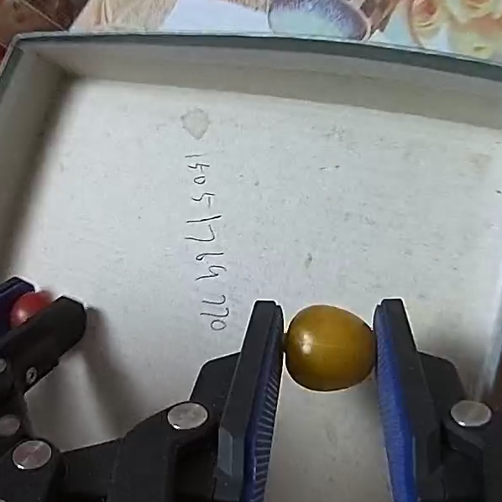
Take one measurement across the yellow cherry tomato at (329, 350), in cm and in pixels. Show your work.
Real span ≈ 2.0 cm
Edge pixels: (329, 305), (329, 390)
Apparent span = 390 - 305 = 85 px
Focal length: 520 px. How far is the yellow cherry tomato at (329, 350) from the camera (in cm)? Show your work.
Distance from the camera = focal length * real span / apparent span = 520 * 2.0 / 85 = 12.2 cm
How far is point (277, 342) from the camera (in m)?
0.11
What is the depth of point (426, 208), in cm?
15.6
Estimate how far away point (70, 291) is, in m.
0.18
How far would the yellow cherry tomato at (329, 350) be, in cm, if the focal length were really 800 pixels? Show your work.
Distance from the camera = focal length * real span / apparent span = 800 * 2.0 / 85 = 18.8 cm
